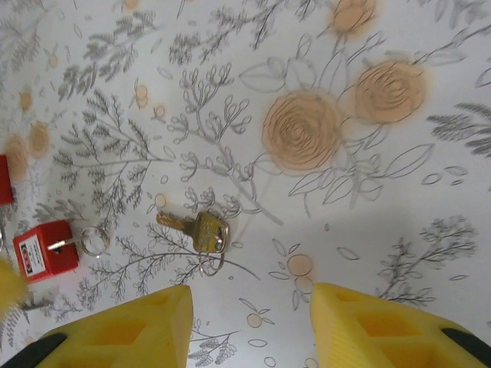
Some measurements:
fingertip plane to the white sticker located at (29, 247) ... 113 mm
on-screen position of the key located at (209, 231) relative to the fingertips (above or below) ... above
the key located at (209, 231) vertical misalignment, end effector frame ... 25 mm down
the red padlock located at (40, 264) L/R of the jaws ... left
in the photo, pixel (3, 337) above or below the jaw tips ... below
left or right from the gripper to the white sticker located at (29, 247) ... left
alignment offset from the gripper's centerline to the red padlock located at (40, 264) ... 152 mm left, then 73 mm down
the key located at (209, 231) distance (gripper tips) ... 80 mm
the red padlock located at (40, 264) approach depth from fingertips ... 103 mm
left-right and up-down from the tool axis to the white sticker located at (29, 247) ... 164 mm left, then 65 mm down
